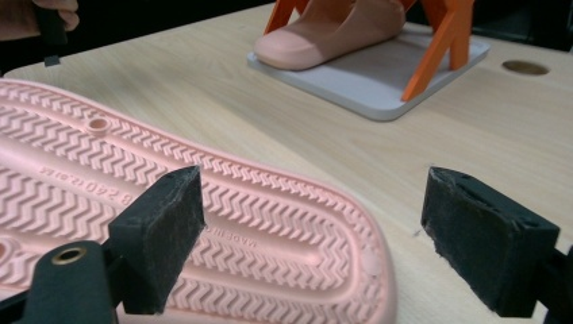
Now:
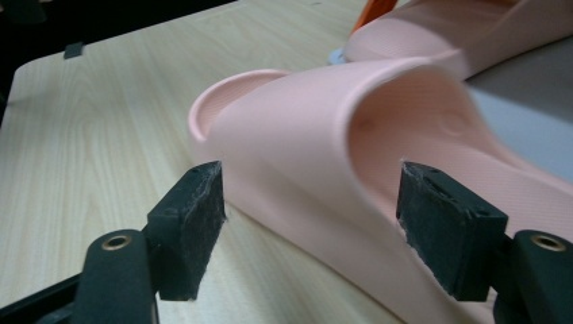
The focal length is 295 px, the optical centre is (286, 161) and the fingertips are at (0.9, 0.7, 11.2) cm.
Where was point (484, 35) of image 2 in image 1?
[328, 38]
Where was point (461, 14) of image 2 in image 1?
[321, 28]
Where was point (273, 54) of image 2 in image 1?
[212, 58]
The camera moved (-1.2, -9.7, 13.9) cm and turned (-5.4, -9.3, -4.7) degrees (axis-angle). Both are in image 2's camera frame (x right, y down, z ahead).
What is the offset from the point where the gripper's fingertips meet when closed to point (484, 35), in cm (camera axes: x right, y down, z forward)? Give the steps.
In image 1: (328, 38)
Lens distortion: small
With the camera's turn undone = (328, 38) rotated by (5.4, 9.3, 4.7) degrees = (394, 4)
Disparity in x = 394 − 484 = -90 px
Pixels from centre = 394 − 286 = 108 px
Depth = (focal length × move right − pixels from centre × move ahead) ÷ disparity = (295 × (-1.2) − 108 × 13.9) ÷ (-90) = (-354 − 1501.2) ÷ (-90) = -1855.2 ÷ (-90) = 20.6 cm
Right of the camera ≈ 14.0 cm
Down from the camera ≈ -8.9 cm
From the fingertips = (right, down, depth) − fingertips = (14.0, -8.9, 20.6) − (0.9, 0.7, 11.2) = (13.1, -9.6, 9.4) cm
Between the fingers? no
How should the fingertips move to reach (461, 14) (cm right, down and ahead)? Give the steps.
In image 1: (321, 28)
Lens distortion: small
With the camera's turn undone = (321, 28) rotated by (5.4, 9.3, 4.7) degrees = (387, -7)
Disparity in x = 387 − 461 = -74 px
Pixels from centre = 387 − 286 = 101 px
Depth = (focal length × move right − pixels from centre × move ahead) ÷ disparity = (295 × (-1.2) − 101 × 13.9) ÷ (-74) = (-354 − 1403.9) ÷ (-74) = -1757.9 ÷ (-74) = 23.8 cm
Right of the camera ≈ 14.3 cm
Down from the camera ≈ -12.1 cm
From the fingertips = (right, down, depth) − fingertips = (14.3, -12.1, 23.8) − (0.9, 0.7, 11.2) = (13.4, -12.8, 12.6) cm
Between the fingers? no
